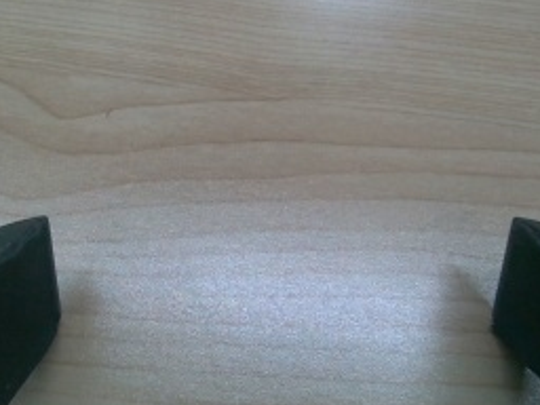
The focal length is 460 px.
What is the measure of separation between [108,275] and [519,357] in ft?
0.281

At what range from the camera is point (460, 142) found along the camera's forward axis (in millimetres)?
124

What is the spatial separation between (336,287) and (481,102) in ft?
0.226

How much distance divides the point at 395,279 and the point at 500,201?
3.5 cm

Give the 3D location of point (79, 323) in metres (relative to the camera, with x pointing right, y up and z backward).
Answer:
(-0.041, -0.026, -0.095)

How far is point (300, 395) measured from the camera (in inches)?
3.62

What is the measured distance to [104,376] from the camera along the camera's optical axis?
3.56 inches

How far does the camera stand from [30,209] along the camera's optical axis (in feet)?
0.347

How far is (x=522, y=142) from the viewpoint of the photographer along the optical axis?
125 millimetres

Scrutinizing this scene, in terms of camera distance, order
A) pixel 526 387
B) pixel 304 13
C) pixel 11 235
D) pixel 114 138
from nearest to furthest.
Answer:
pixel 11 235 < pixel 526 387 < pixel 114 138 < pixel 304 13

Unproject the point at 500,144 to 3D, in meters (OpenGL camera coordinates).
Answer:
(0.060, 0.015, -0.124)

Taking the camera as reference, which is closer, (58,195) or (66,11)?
(58,195)

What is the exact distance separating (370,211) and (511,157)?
4.2 cm

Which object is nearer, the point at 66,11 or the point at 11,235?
the point at 11,235

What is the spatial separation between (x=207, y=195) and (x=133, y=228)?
19mm

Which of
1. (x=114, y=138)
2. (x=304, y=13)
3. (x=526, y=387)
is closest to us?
(x=526, y=387)

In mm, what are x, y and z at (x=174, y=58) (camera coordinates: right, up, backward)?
(-28, 41, -130)

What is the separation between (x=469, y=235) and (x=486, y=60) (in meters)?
0.057

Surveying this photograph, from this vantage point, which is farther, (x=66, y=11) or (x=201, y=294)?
(x=66, y=11)

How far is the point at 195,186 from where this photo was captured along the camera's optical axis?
11.2 centimetres

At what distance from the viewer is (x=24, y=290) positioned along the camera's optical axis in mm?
71

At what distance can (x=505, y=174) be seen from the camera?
0.120 meters

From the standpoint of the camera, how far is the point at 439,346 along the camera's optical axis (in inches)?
3.89
